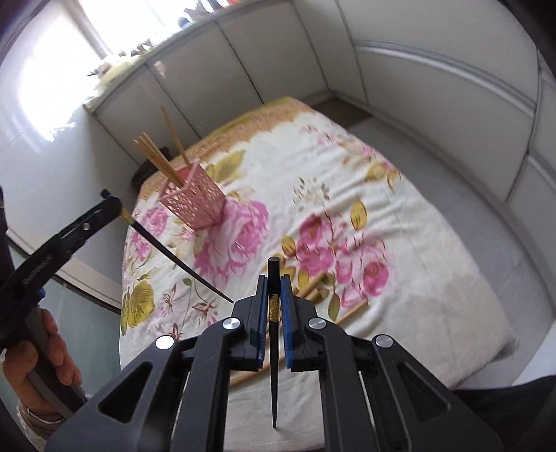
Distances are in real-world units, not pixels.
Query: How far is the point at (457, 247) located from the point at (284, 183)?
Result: approximately 288 mm
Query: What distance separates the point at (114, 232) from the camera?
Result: approximately 696 mm
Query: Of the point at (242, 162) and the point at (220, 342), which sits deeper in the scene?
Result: the point at (242, 162)
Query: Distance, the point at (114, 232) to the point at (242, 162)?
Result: approximately 644 mm
